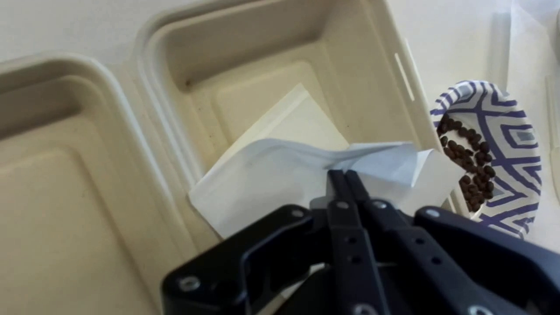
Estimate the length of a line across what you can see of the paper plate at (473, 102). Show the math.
True span ≈ 14.5 cm
Opposite edges: (464, 81), (527, 232)
Apparent span = √((527 - 464)² + (232 - 81)²) = 164 px
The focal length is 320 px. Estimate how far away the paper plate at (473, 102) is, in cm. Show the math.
Distance = focal length × true span / apparent span = 320 × 14.5 / 164 = 28.3 cm
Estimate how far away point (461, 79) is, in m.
0.307
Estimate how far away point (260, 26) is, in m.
0.195
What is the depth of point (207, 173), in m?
0.173
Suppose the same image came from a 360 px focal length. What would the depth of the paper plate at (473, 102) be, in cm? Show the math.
Distance = focal length × true span / apparent span = 360 × 14.5 / 164 = 31.8 cm
